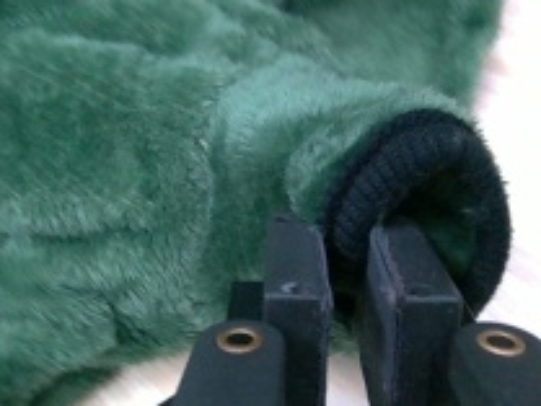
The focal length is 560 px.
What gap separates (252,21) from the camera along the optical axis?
0.545 ft

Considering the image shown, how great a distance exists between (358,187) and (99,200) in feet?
0.205

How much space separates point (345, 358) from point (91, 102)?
8.8cm

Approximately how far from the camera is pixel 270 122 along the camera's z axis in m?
0.104

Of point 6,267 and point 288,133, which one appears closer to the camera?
point 288,133

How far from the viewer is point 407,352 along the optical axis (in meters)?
0.072

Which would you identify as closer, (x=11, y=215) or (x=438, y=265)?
(x=438, y=265)

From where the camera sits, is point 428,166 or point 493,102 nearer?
point 428,166

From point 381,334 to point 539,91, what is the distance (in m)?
0.137

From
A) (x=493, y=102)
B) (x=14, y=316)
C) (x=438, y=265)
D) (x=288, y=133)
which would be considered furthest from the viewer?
(x=493, y=102)

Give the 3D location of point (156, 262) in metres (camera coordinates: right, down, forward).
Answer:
(-0.024, 0.013, 0.121)

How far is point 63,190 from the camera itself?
0.423 ft

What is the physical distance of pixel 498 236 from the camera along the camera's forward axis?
93mm

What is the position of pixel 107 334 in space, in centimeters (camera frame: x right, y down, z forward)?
(-3.5, 2.8, 12.2)

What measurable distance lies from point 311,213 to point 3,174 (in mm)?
85

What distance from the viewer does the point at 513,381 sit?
0.199 feet

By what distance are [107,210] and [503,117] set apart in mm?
125

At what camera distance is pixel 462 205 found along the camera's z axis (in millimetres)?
94

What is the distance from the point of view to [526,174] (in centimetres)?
16.5

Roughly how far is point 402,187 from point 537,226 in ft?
0.284

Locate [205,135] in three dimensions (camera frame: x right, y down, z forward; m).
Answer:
(-0.013, -0.014, 0.116)

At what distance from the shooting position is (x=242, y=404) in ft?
0.191

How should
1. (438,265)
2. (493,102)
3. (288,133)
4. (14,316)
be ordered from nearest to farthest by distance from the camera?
1. (438,265)
2. (288,133)
3. (14,316)
4. (493,102)
